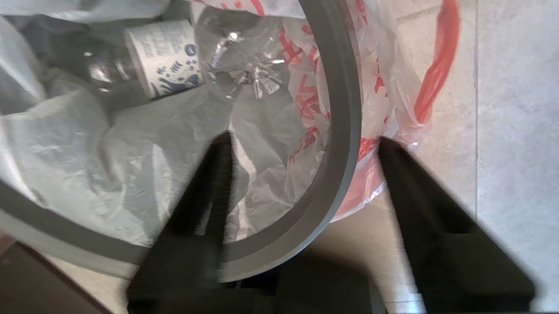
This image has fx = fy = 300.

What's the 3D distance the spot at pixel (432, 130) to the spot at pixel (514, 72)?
11.8 centimeters.

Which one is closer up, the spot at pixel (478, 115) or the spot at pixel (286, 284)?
The spot at pixel (478, 115).

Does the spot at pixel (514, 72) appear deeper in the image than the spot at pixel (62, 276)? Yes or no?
No.

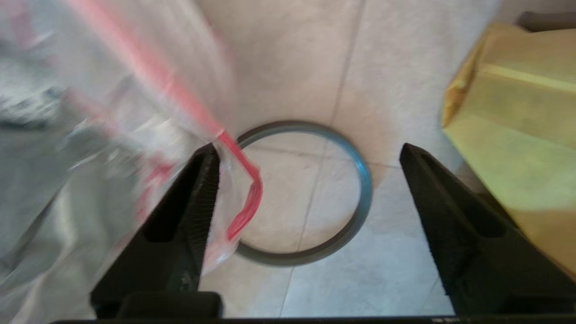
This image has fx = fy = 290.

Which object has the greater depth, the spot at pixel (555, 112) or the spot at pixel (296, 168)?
The spot at pixel (296, 168).

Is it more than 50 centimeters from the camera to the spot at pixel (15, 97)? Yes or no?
No.

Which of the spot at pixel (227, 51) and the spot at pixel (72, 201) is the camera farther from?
The spot at pixel (227, 51).

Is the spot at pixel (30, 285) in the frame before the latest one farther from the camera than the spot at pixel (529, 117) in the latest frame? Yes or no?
Yes.

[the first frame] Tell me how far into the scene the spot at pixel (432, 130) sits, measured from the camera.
43.3 centimeters.

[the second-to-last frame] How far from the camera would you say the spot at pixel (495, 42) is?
35.1 centimeters.

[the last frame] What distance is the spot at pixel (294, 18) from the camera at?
35.7 centimeters.

